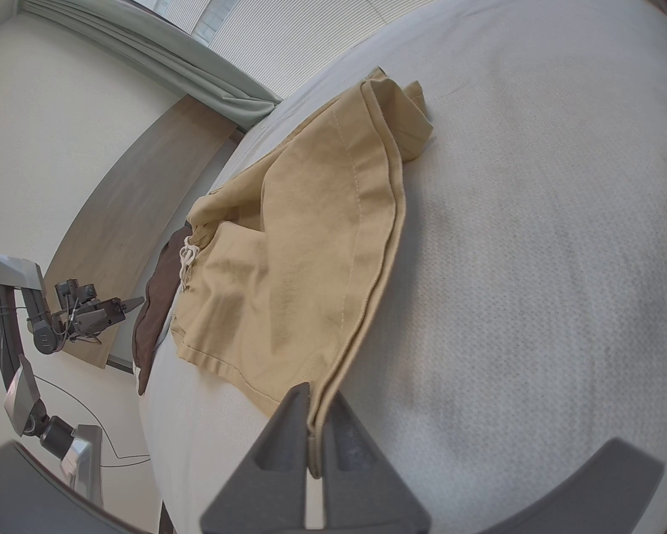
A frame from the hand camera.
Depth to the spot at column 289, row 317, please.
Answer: 4.5 inches
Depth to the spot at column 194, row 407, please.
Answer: 6.6 inches
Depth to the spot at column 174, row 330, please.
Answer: 11.1 inches
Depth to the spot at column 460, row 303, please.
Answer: 3.1 inches
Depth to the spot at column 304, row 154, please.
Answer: 4.8 inches
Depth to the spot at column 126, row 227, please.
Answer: 27.2 inches
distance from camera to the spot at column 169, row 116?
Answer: 33.7 inches
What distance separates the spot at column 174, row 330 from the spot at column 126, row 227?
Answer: 31.9 inches
